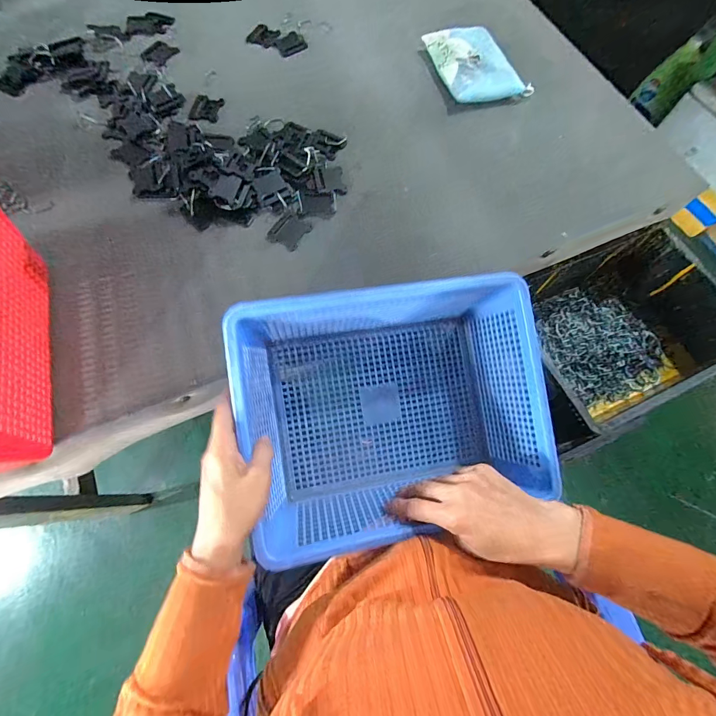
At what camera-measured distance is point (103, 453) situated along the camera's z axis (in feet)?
1.40

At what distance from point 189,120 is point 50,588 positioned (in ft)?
3.72

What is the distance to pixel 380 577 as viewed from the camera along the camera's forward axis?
298mm

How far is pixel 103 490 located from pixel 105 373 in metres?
0.60

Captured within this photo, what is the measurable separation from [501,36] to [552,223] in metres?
0.39

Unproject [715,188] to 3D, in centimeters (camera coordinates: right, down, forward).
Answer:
(122.7, -58.4, 123.2)

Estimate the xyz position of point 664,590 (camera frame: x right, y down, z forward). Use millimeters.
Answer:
(223, 169, 261)

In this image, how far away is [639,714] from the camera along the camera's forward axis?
14.8 centimetres

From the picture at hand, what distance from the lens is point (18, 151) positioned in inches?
20.90

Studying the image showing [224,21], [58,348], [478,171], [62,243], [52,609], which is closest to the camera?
[58,348]

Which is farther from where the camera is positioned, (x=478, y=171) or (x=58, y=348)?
(x=478, y=171)

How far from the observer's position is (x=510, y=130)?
57.1 cm

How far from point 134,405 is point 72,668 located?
3.072 ft

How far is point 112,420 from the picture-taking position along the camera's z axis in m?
0.40

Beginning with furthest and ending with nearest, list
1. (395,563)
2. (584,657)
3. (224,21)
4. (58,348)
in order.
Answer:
(224,21) > (58,348) > (395,563) > (584,657)

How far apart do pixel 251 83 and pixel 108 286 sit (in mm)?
420

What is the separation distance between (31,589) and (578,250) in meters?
1.42

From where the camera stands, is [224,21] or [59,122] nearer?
[59,122]

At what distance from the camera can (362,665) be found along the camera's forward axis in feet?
0.65

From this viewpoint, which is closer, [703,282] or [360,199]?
[360,199]

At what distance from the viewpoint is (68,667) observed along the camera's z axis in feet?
2.82

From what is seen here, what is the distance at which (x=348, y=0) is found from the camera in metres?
0.71

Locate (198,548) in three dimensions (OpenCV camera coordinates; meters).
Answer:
(-0.122, 0.146, 0.274)
